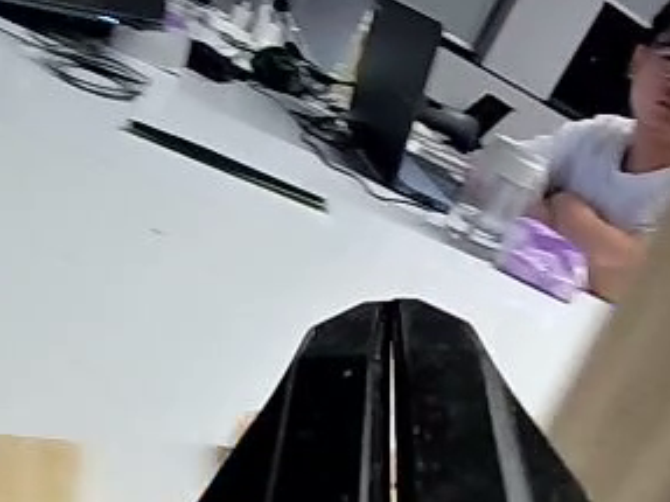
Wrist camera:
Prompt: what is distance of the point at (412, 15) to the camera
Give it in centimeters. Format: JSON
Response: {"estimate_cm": 102}

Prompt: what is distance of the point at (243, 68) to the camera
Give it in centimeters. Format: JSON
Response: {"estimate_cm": 122}

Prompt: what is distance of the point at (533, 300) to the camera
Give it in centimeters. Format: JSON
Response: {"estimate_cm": 86}

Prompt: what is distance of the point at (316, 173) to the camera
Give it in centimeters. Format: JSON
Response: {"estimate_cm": 90}

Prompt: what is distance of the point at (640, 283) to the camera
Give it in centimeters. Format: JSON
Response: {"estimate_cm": 13}

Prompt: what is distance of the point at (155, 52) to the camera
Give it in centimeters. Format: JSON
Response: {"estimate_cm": 96}

